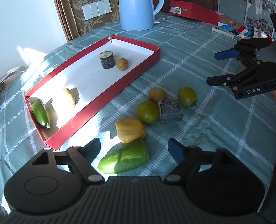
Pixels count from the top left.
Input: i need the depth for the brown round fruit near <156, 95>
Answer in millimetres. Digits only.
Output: 219
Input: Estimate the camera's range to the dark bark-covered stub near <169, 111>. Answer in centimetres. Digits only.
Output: 19.2
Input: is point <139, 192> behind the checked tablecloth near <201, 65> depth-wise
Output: no
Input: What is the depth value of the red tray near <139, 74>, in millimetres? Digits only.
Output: 278
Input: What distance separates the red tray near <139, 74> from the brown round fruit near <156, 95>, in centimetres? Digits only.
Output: 8.4
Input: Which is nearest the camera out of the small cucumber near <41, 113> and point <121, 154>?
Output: point <121, 154>
